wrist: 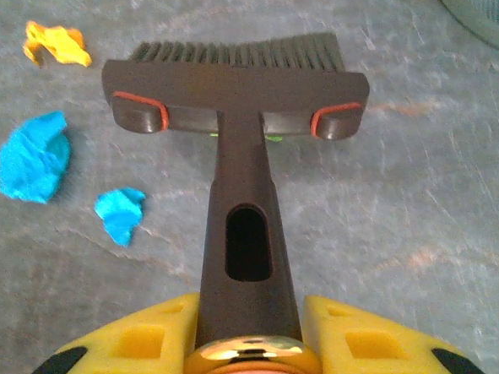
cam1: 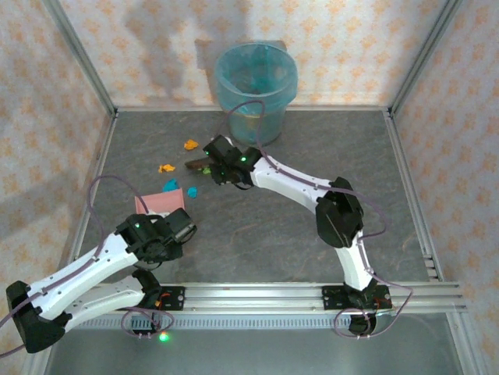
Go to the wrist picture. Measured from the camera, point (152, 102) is 162 mm away.
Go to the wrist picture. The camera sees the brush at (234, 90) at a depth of 167 mm.
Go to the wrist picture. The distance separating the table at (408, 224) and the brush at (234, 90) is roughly 138 mm.
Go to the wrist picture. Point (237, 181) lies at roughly 114 mm from the camera.
